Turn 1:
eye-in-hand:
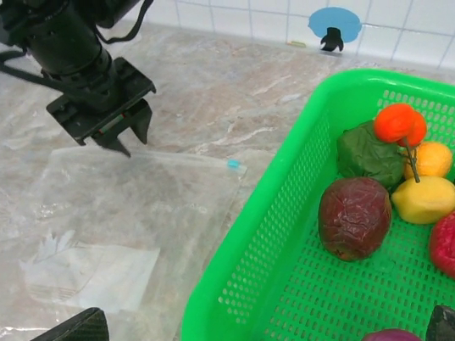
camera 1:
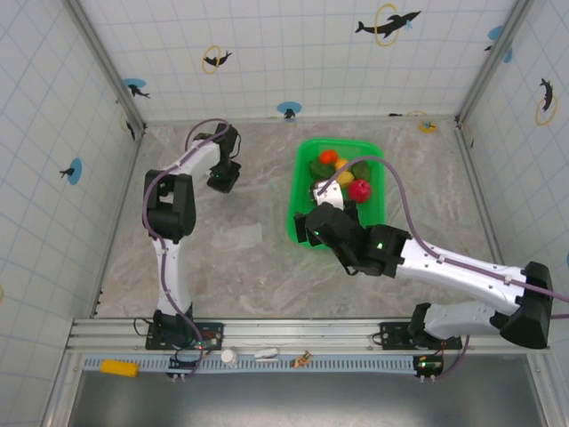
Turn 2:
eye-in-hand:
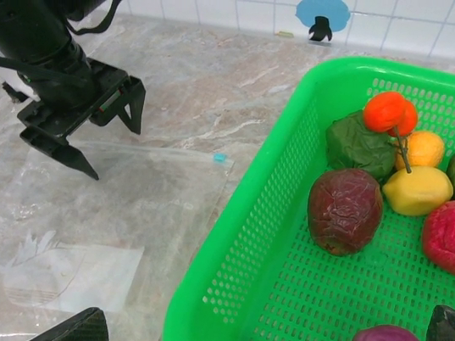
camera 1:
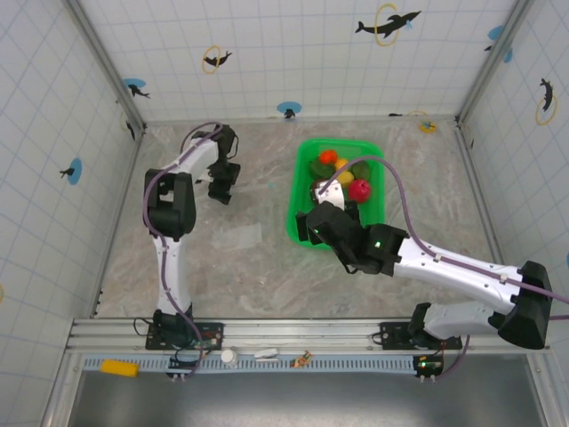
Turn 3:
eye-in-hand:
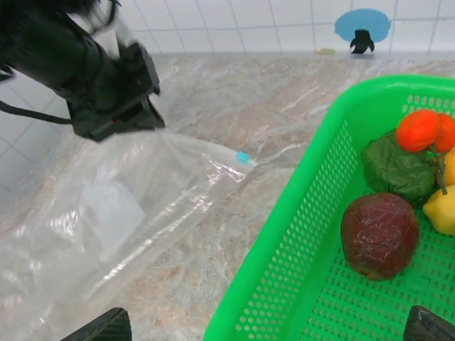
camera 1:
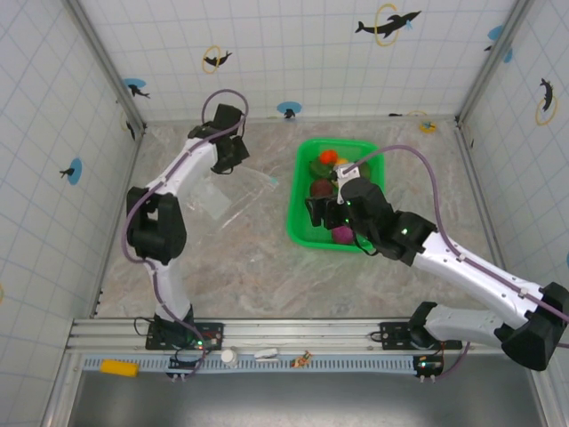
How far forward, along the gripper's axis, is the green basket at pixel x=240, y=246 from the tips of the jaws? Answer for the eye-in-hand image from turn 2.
167 mm.
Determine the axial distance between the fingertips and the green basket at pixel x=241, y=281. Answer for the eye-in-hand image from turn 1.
154 mm.
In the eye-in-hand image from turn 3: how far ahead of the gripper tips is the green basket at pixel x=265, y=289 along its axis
161 mm.
